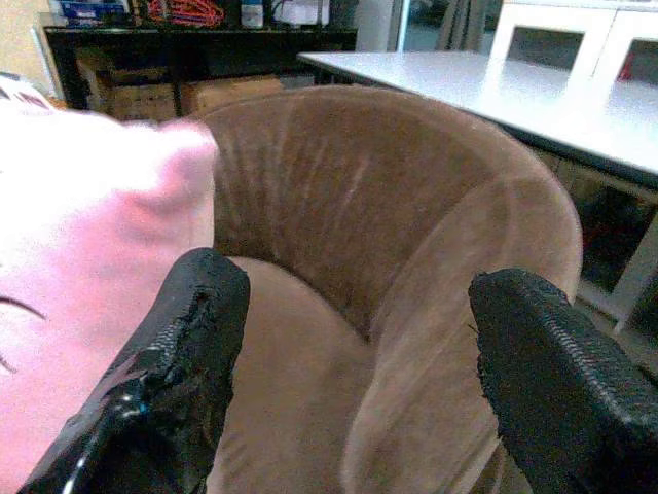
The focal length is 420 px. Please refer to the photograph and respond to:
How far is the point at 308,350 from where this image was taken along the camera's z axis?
66.5cm

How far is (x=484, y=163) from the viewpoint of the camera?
0.557 metres

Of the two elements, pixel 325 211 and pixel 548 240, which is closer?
pixel 548 240

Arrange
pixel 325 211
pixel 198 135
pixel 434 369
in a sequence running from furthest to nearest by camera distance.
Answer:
pixel 325 211 → pixel 434 369 → pixel 198 135

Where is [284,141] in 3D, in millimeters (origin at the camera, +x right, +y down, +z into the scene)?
(-81, -201, 803)

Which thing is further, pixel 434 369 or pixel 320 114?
pixel 320 114

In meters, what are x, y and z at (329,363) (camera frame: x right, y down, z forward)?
(0.006, 0.186, 0.649)

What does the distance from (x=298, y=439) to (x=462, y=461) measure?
0.258 m

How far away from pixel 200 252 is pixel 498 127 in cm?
66.9

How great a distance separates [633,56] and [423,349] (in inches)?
42.76

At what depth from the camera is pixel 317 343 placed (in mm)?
681

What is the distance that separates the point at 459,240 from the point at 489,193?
7.8 centimetres

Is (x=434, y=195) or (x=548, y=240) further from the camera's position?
(x=434, y=195)

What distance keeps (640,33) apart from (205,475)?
1.344 m

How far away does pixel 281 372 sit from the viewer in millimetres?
618

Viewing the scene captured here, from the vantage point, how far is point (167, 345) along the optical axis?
63 millimetres

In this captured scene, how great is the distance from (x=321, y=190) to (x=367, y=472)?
47.6cm

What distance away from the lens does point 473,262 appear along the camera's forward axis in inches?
17.59

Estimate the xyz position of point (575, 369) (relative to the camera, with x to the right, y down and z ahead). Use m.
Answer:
(0.039, 0.019, 0.064)

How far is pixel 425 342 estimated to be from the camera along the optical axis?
15.95 inches

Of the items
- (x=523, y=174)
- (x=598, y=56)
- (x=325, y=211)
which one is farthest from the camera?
(x=598, y=56)

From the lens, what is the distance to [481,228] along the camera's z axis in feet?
1.582

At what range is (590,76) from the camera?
1.110m
